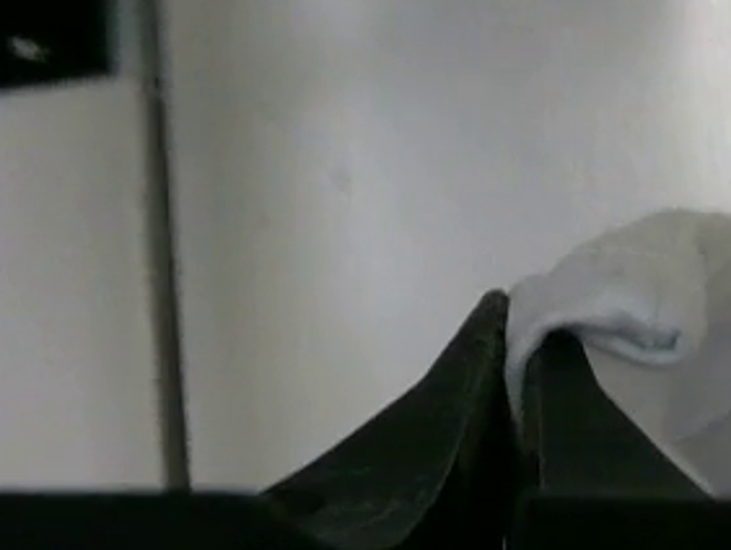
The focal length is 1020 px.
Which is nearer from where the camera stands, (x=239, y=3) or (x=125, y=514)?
(x=125, y=514)

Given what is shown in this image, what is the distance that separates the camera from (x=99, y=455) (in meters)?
0.51

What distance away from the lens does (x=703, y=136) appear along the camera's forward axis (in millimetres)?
416

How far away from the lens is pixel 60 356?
515 millimetres

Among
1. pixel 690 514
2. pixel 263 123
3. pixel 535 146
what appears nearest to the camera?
pixel 690 514

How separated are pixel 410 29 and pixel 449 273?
4.40 inches

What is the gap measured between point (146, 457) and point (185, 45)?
0.19 metres

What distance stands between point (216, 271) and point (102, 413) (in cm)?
8.4

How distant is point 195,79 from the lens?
496 millimetres

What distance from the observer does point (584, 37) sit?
43.3cm

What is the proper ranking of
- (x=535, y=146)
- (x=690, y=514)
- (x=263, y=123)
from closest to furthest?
1. (x=690, y=514)
2. (x=535, y=146)
3. (x=263, y=123)

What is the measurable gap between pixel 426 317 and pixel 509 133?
3.52 inches

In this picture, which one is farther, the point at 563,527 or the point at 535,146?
the point at 535,146

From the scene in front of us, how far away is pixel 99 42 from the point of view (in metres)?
0.51

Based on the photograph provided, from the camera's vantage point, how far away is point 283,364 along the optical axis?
48.2 centimetres

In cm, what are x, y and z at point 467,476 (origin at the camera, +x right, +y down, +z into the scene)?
(0.8, 1.6, 8.4)

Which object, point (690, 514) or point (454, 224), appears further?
point (454, 224)

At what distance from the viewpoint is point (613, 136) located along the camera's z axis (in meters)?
0.43

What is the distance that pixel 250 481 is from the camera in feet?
1.60

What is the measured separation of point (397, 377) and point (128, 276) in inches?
5.40

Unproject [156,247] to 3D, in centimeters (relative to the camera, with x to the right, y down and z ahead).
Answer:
(-9.5, -1.4, 50.1)

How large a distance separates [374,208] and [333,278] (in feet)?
0.12

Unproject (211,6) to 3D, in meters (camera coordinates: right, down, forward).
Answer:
(-0.072, -0.127, 0.493)
